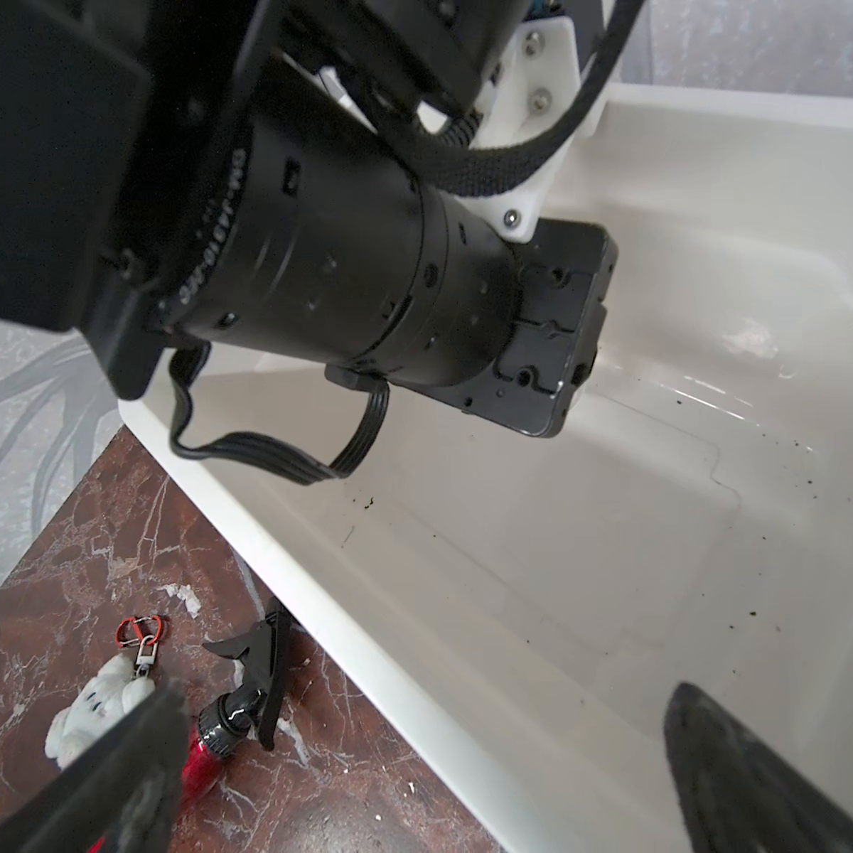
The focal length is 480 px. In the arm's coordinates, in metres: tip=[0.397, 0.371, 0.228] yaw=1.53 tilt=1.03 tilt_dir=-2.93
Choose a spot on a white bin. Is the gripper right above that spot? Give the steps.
White bin: at (809, 519)
Going straight down, the gripper lands at: (478, 707)
Gap right in the picture ≈ 0.143 m
Gap up in the picture ≈ 0.082 m
Picture right, in the arm's axes = (cos(yaw), sin(yaw)) = (cos(1.53), sin(1.53)) = (0.041, 0.999)
Picture up, in the arm's axes = (-sin(yaw), cos(yaw)) = (-0.999, 0.041)
Move = gap right × picture right + gap up × picture up = 0.143 × (0.041, 0.999) + 0.082 × (-0.999, 0.041) = (-0.076, 0.146) m
Target = tip + move = (0.397, 0.371) + (-0.076, 0.146) = (0.321, 0.517) m
Distance to move = √((-0.076)² + 0.146²) = 0.165 m
Lined up (within 0.02 m)? 0.165 ≥ 0.02, so no
